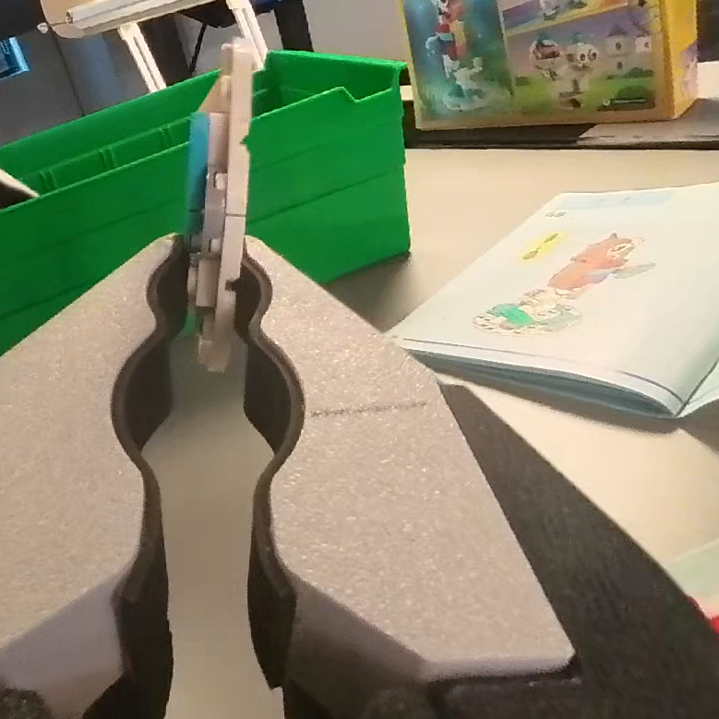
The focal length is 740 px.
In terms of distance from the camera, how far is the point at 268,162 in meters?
0.361

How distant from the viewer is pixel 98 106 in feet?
9.191

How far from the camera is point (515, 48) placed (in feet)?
1.781

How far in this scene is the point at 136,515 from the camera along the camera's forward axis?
7.6cm

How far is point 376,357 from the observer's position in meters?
0.103

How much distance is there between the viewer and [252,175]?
361mm

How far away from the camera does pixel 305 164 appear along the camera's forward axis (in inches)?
14.59

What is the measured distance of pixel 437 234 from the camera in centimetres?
44.1
